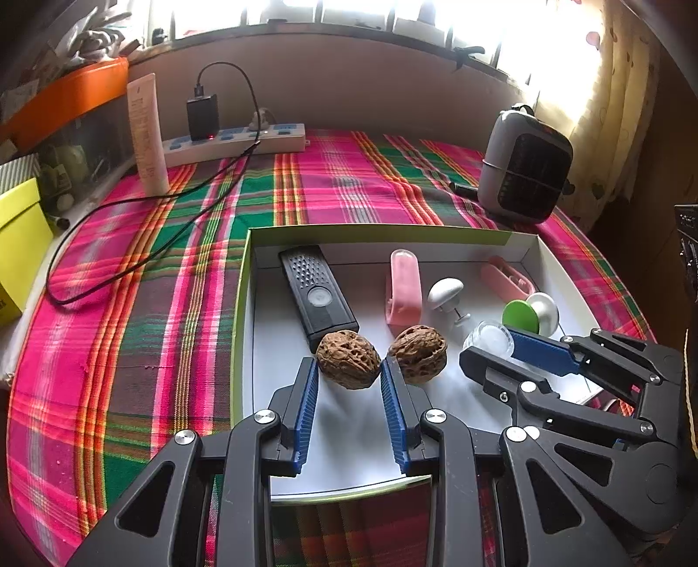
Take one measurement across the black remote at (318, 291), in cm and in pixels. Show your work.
True size ≈ 2.5 cm
Edges: (296, 303), (337, 283)
Size in the image = sqrt((337 - 296)^2 + (303 - 283)^2) = 46 px
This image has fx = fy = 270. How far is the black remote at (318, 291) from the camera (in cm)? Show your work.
Depth = focal length * true size / size in the image = 270 * 2.5 / 46 = 14.7 cm
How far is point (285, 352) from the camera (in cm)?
14.1
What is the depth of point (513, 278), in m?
0.185
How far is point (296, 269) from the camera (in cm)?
15.1
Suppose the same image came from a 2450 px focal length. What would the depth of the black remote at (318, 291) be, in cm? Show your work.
Depth = focal length * true size / size in the image = 2450 * 2.5 / 46 = 133.2 cm
